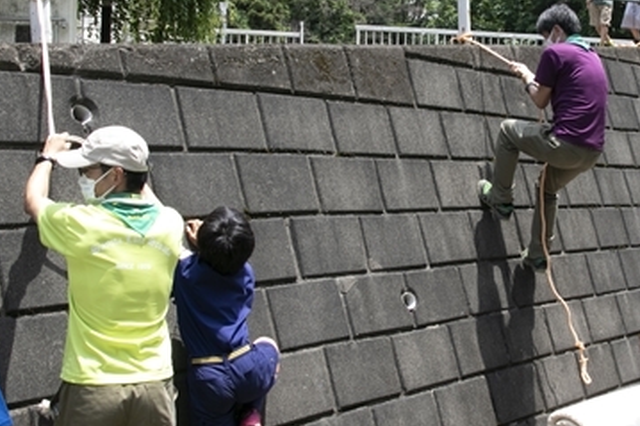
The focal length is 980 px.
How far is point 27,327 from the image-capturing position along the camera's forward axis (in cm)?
423

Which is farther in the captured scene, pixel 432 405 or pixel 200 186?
pixel 432 405

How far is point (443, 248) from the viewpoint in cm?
654

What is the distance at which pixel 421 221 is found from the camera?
6443mm

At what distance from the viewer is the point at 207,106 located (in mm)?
5248

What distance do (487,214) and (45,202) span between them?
12.6 feet

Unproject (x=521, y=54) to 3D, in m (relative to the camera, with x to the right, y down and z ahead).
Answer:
(1.66, -1.30, 8.06)

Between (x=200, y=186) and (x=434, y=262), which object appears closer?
(x=200, y=186)

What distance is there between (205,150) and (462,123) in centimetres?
257

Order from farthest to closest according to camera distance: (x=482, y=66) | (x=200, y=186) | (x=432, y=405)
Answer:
(x=482, y=66), (x=432, y=405), (x=200, y=186)

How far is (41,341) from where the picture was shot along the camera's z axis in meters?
4.26

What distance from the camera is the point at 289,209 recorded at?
5.53 m

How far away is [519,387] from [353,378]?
175 centimetres

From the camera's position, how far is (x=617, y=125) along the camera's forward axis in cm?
903

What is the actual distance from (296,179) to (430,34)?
5.66m

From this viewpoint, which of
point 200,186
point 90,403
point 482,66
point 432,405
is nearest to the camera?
point 90,403

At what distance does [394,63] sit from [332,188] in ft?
4.09

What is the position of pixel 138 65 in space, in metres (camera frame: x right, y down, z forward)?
(-0.90, -0.73, 4.96)

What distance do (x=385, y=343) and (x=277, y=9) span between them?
24803 millimetres

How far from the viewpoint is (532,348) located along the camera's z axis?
705cm

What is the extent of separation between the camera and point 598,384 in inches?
301

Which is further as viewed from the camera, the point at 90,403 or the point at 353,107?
the point at 353,107

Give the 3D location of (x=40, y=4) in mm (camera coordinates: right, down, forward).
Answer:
(-1324, -987, 4783)
